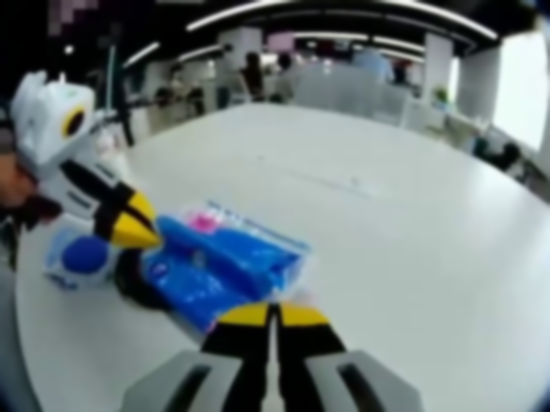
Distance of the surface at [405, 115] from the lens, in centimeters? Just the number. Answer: 157.6
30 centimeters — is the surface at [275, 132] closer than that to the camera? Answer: no
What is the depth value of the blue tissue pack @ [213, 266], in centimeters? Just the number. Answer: 16.2
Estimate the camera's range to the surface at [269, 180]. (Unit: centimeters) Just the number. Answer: 36.3
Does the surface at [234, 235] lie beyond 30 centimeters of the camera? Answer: no
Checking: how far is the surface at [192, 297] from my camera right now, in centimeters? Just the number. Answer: 14.6
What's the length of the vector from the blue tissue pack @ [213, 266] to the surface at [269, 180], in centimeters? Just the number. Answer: 22.5
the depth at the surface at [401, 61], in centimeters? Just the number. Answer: 354.4
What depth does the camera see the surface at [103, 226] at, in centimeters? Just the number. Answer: 12.8
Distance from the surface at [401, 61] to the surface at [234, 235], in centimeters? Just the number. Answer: 586.1
